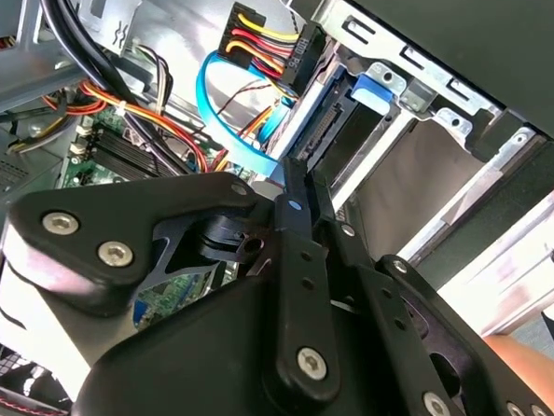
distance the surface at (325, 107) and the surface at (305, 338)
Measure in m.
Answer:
0.121 m
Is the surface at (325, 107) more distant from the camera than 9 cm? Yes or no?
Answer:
Yes
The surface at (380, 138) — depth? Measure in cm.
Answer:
16.8 cm
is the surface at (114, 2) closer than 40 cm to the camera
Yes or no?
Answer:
Yes
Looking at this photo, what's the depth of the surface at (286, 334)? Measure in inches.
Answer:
2.7 in
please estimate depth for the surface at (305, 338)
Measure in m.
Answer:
0.069 m
